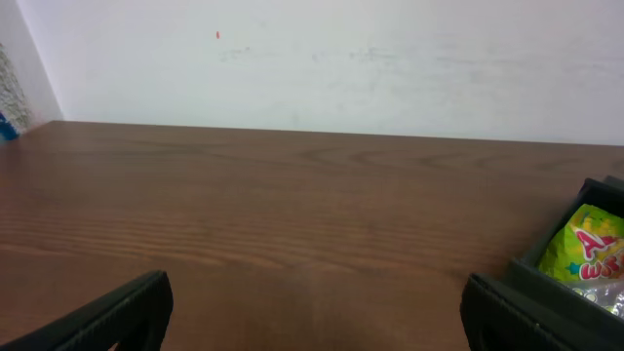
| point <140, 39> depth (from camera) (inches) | 21.2 |
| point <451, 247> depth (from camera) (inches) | 13.7 |
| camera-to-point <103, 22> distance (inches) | 20.8 |
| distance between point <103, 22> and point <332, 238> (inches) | 20.8 |
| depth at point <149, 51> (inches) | 21.6 |
